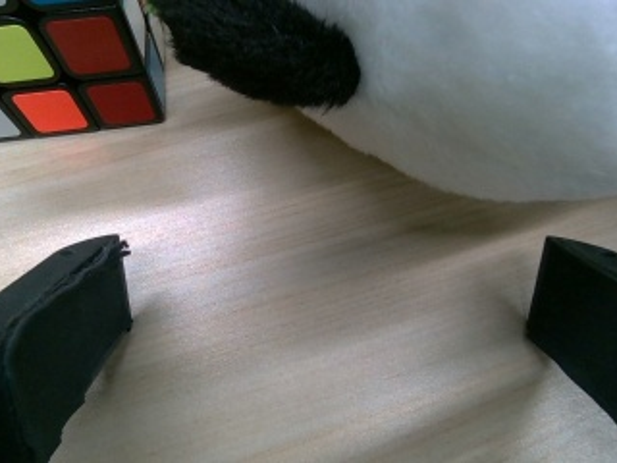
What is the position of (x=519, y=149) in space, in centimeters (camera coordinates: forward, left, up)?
(6.1, -3.0, 1.2)

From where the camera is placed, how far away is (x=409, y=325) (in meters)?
0.100

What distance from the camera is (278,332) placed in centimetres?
9.8

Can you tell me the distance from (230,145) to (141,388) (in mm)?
68

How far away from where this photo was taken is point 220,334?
9.7cm

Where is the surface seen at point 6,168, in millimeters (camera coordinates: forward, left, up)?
(114, 85, 18)

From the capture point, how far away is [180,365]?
93 millimetres

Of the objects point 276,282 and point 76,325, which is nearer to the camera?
point 76,325

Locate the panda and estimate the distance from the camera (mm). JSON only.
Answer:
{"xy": [511, 95], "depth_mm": 55}

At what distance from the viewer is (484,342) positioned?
0.099 metres

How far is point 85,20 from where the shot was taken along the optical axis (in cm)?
8.8

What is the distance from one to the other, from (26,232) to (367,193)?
0.298 ft

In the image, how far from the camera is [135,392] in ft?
0.297

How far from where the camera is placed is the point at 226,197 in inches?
4.44

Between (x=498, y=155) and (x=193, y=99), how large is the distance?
95 millimetres

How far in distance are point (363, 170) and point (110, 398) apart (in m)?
0.084
